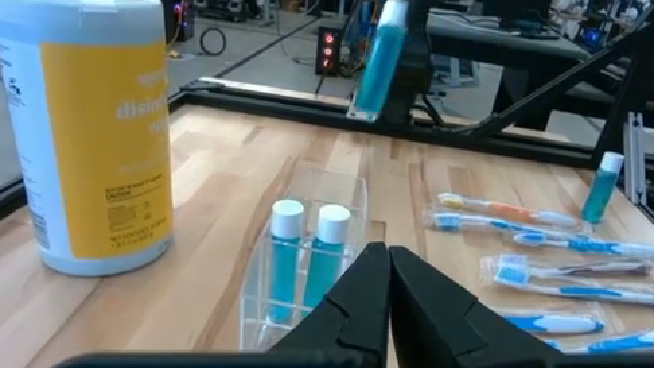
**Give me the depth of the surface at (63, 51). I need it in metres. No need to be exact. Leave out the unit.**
0.26

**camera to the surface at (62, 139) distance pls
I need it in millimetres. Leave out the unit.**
283

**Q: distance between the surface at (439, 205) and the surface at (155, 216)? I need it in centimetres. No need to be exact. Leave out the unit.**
27

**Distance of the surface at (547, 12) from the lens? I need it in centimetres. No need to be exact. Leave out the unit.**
104

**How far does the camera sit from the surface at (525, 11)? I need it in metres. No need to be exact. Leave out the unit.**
1.06

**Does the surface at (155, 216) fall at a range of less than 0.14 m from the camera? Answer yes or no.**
no

